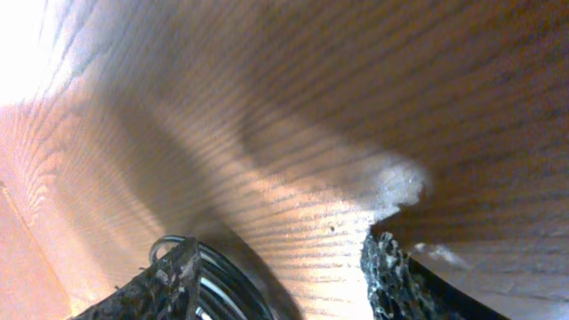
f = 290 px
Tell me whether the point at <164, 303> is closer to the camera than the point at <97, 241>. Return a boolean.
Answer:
true
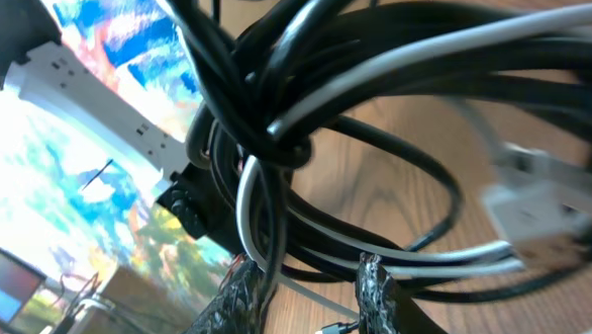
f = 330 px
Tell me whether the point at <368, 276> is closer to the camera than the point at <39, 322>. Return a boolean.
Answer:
true
